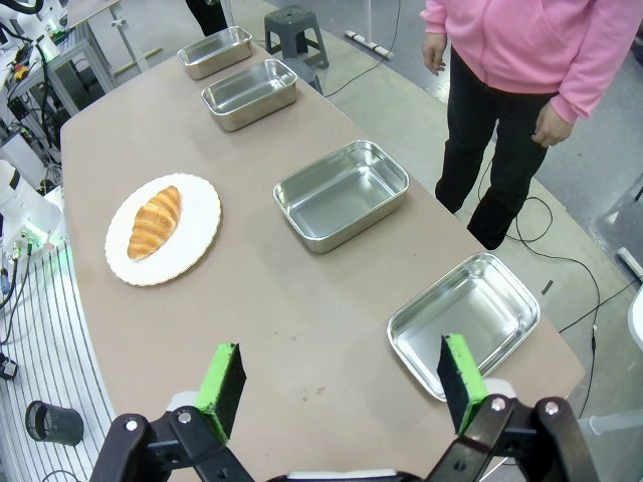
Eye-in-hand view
Pixel (119, 237) appears at a camera distance of 23 inches.
In the real scene, pixel (453, 24) and pixel (426, 73) are separated by 62 inches, point to point.
The range from the camera to pixel (428, 117) is 76 inches.
The distance between the lens and pixel (426, 73) is 84 inches.
The z-distance from the camera to pixel (99, 36) is 106 inches.
